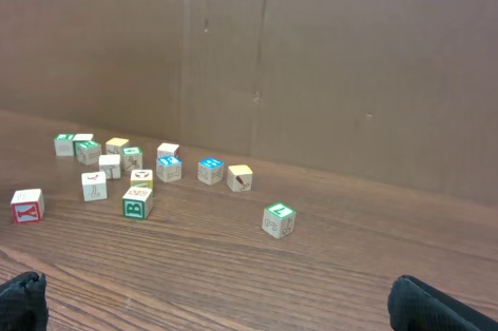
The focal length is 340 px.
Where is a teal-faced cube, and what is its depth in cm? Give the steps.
Position in the image: (211, 167)
Edges: (210, 157), (210, 183)
Apparent size = 183 - 157 = 26 px
Real size ≈ 4.2 cm
Distance from the camera = focal length · real size / apparent size = 340 · 4.2 / 26 = 54.9 cm
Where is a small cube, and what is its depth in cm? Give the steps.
Position in the image: (29, 198)
Edges: (26, 190), (28, 222)
Apparent size = √((28 - 26)² + (222 - 190)²) = 32 px
Real size ≈ 3.9 cm
Distance from the camera = focal length · real size / apparent size = 340 · 3.9 / 32 = 41.4 cm
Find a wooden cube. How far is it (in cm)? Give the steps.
Position in the image: (138, 197)
Edges: (136, 218), (139, 187)
Apparent size = √((139 - 136)² + (218 - 187)²) = 31 px
Real size ≈ 4.0 cm
Distance from the camera = focal length · real size / apparent size = 340 · 4.0 / 31 = 43.9 cm
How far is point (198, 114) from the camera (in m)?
0.66
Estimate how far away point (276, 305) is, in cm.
33.0
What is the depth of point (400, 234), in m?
0.45
